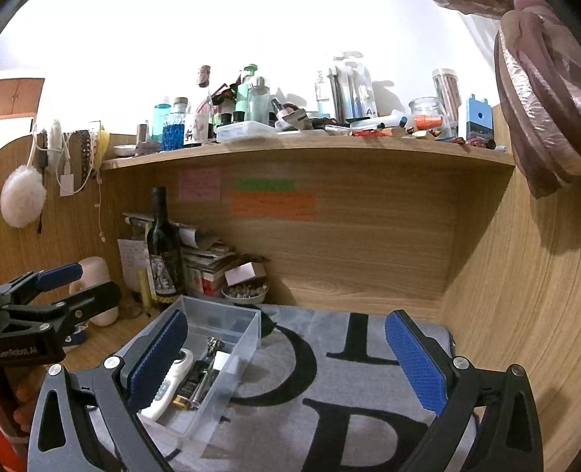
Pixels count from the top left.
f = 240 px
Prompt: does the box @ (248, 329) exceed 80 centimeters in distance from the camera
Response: no

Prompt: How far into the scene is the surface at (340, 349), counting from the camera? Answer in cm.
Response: 39.3

